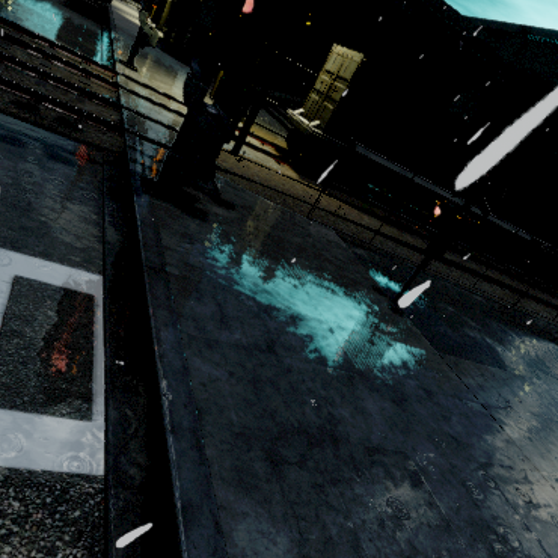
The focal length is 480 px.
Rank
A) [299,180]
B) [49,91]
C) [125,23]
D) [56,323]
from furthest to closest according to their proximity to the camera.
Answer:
[125,23], [299,180], [49,91], [56,323]

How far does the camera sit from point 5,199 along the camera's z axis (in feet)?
20.1

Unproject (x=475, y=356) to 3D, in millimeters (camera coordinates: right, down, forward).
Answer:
(4278, 1721, 10723)

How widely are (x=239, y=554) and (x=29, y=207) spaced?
5.17 metres

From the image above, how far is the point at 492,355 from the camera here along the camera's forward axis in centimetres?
1132

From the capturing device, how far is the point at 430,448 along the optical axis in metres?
5.64

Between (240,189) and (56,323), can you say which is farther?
(240,189)

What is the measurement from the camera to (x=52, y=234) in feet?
19.7

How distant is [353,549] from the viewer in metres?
3.75

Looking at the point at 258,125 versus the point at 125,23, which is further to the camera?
the point at 125,23

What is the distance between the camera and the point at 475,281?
1586cm

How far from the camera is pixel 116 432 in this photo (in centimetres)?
380

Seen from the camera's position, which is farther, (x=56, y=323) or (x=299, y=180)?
(x=299, y=180)

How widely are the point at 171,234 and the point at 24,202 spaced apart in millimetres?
1996

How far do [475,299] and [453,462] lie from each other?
9611mm

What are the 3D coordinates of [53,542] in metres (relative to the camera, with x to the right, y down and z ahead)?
(-1.42, 1.66, 2.91)

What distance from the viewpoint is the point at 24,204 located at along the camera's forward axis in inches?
248

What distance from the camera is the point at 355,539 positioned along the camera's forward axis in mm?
3853

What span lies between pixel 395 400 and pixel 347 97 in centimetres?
1254

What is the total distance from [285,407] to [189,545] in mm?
2000

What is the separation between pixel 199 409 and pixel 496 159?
12.9 feet

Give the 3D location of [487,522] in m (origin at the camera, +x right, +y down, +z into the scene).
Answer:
(2.13, 2.51, 4.97)

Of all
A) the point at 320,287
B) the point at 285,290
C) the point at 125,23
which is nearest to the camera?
the point at 285,290
